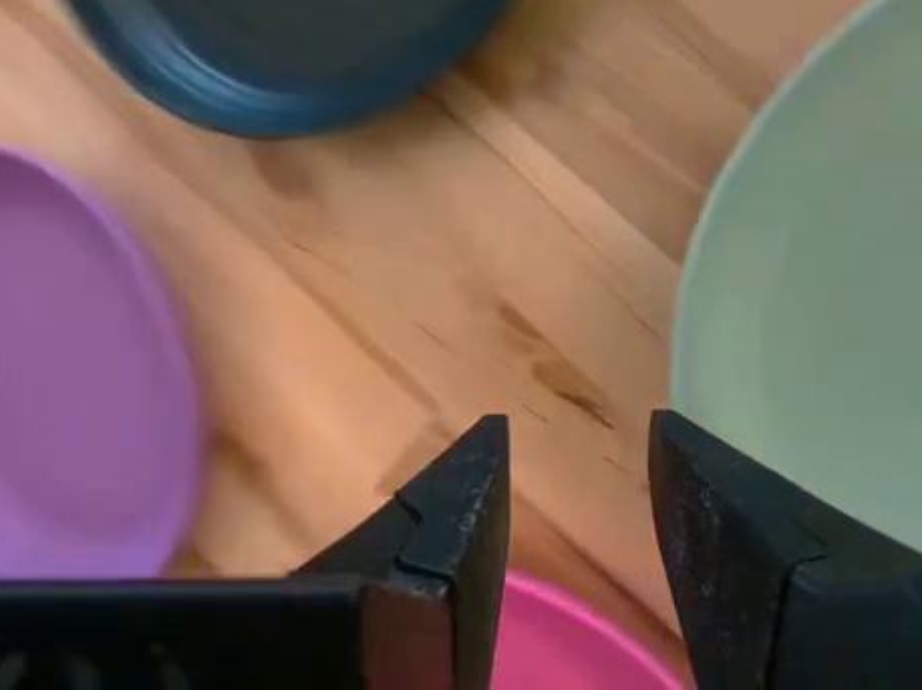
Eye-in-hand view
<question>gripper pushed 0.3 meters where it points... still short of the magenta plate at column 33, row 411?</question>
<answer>nope</answer>
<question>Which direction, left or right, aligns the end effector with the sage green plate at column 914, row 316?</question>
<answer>right</answer>
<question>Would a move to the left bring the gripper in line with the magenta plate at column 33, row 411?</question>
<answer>yep</answer>
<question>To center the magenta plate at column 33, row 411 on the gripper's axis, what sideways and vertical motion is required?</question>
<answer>left by 0.235 meters and down by 0.085 meters</answer>
